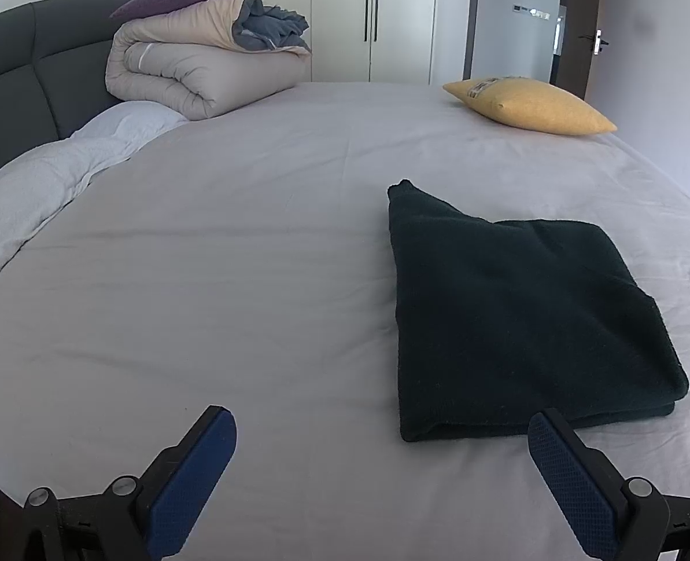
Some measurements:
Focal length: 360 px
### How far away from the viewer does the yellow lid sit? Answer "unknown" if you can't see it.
unknown

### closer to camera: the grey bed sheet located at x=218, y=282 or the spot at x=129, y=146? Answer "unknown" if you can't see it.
The grey bed sheet located at x=218, y=282

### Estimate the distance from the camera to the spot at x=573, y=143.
About 83.6 cm

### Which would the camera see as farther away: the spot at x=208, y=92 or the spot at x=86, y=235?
The spot at x=208, y=92

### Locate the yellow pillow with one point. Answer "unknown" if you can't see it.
x=531, y=106

